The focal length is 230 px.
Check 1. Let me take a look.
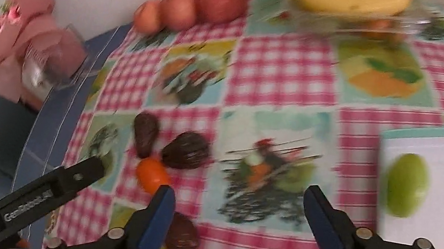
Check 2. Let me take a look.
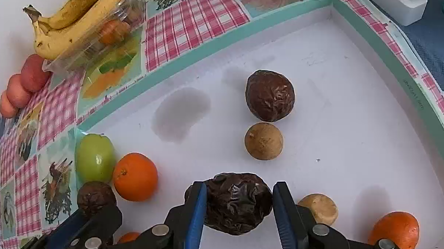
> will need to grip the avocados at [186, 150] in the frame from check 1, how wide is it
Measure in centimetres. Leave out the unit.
3.7
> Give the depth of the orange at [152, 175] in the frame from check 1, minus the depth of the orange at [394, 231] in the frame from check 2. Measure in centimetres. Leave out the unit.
10.3
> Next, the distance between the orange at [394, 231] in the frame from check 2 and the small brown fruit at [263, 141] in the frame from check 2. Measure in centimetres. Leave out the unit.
10.2
